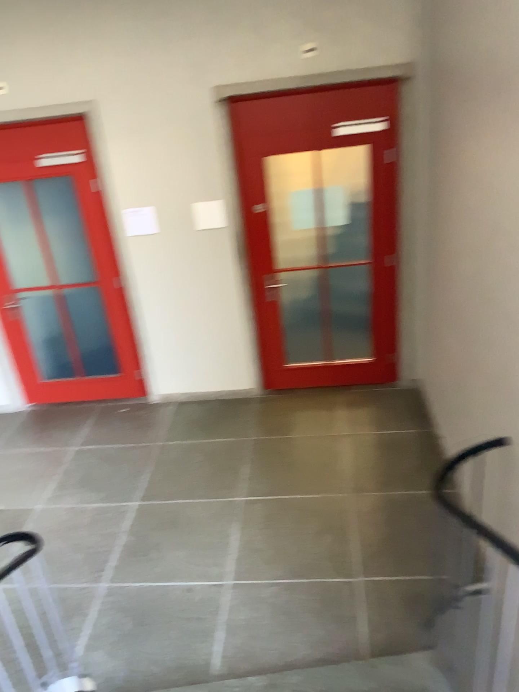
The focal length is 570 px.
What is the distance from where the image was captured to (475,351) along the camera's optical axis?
120 inches

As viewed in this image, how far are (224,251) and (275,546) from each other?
87.8 inches

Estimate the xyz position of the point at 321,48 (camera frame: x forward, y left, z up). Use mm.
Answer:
(3801, -405, 1956)

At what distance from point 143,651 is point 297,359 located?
266 centimetres

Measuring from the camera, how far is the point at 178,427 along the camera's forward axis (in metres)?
4.67

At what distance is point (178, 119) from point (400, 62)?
155 centimetres

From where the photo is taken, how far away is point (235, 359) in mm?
4902

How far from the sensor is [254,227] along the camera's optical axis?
14.5 ft

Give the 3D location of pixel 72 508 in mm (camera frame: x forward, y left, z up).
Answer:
(3896, 1273, -1115)

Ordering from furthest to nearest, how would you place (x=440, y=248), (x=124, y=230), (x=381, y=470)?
(x=124, y=230), (x=381, y=470), (x=440, y=248)

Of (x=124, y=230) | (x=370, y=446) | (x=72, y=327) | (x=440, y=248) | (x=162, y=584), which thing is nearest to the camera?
(x=162, y=584)

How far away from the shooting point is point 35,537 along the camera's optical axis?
2428 mm

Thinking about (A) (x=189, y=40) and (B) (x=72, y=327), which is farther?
(B) (x=72, y=327)

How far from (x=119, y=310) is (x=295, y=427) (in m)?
1.74

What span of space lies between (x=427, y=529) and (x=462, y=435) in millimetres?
595

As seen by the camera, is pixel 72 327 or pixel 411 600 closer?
pixel 411 600

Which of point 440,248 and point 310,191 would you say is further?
point 310,191

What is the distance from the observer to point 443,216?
3543mm

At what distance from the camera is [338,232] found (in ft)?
14.5

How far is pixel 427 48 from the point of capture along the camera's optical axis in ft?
12.1

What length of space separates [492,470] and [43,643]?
93.8 inches

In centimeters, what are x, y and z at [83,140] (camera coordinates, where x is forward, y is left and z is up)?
(424, 131, 150)

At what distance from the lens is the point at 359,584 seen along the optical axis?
10.1 ft
